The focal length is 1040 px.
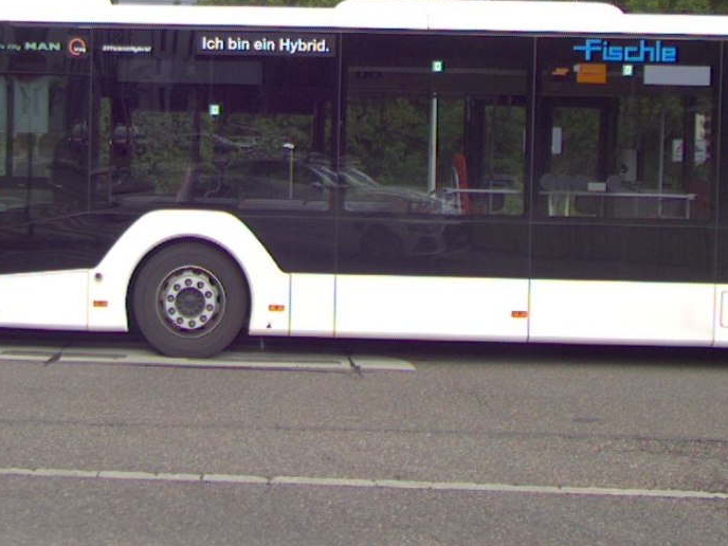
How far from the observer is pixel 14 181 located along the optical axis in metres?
8.38

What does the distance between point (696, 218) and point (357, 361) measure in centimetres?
303

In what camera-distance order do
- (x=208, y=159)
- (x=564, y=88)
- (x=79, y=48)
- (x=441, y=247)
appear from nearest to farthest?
(x=79, y=48) < (x=441, y=247) < (x=564, y=88) < (x=208, y=159)

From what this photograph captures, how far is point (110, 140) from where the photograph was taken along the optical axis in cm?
1072

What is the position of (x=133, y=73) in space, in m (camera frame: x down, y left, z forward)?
(-1.58, 1.91, 8.35)

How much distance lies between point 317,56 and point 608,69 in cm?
249

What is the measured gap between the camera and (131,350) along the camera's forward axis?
8.76 metres

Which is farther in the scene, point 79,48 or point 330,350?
point 330,350

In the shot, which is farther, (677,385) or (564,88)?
(564,88)

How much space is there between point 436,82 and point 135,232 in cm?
379

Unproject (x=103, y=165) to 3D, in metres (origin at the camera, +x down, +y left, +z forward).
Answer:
(-1.03, 2.62, 10.16)

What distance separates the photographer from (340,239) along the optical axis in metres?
8.76

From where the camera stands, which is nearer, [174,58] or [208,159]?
[174,58]

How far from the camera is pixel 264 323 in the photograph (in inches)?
345

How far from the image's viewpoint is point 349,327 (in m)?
8.90

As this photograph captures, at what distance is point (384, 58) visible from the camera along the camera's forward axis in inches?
343

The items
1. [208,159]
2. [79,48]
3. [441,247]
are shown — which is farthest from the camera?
[208,159]

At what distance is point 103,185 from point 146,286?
6.25 feet

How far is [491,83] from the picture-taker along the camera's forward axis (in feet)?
35.5

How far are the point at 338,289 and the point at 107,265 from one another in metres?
1.94

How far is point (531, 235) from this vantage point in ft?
29.4

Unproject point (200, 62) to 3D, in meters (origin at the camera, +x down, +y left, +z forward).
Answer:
(-1.68, 1.37, 8.49)

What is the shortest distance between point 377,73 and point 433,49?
6.64 ft
